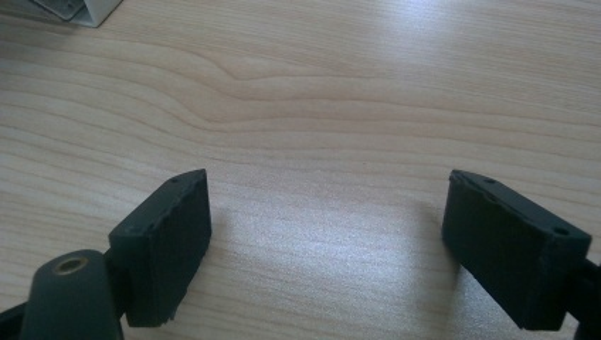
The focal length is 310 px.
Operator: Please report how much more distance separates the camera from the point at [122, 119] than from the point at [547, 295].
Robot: 0.068 m farther.
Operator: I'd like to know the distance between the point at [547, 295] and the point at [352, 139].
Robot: My estimate is 0.079 m.
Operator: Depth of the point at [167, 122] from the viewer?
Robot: That's 0.128 m.
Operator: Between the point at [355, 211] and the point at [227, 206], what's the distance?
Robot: It's about 0.046 m.
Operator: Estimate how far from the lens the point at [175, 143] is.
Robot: Somewhere near 0.123 m.
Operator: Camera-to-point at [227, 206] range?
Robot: 0.111 m or so.
